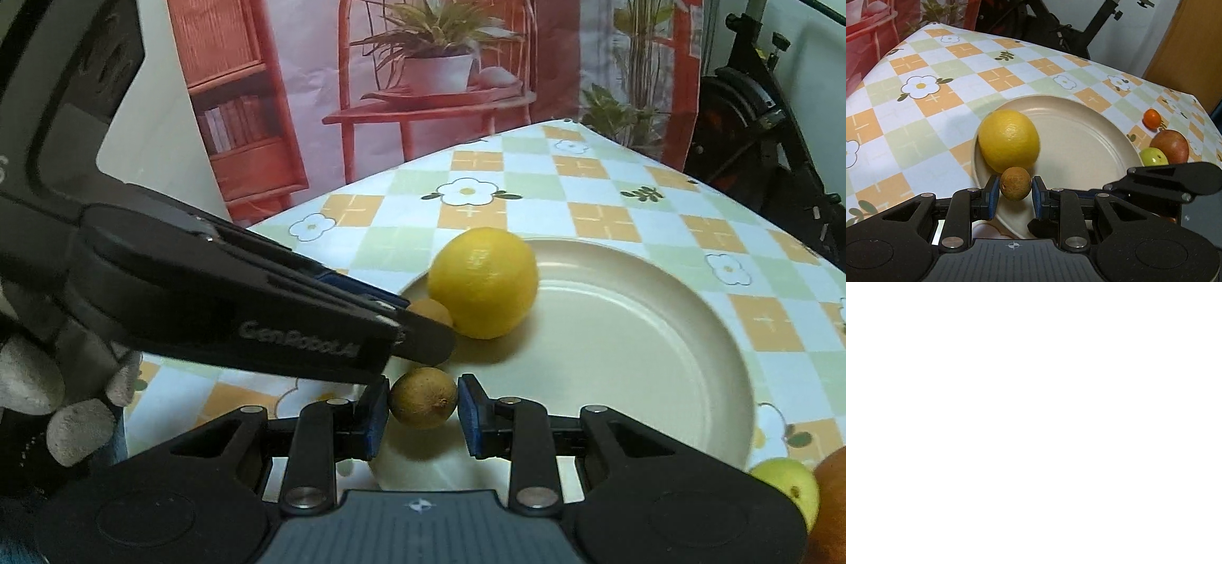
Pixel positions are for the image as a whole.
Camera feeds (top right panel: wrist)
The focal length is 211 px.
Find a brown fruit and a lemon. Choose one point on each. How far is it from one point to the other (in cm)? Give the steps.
Brown fruit: at (1015, 183), depth ≈ 14.9 cm
Lemon: at (1009, 144), depth ≈ 16.6 cm
Offset in the image plane ≈ 2.8 cm
Depth offset = 16.6 - 14.9 = 1.7 cm
Distance = sqrt(offset in the image plane^2 + depth offset^2) = sqrt(2.8^2 + 1.7^2) = 3.3 cm
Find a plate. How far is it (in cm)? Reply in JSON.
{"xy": [1089, 137], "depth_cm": 25.4}
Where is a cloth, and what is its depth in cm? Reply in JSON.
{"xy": [906, 115], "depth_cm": 22.6}
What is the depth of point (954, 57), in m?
0.337
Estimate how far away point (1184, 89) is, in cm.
55.0
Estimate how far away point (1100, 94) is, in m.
0.350
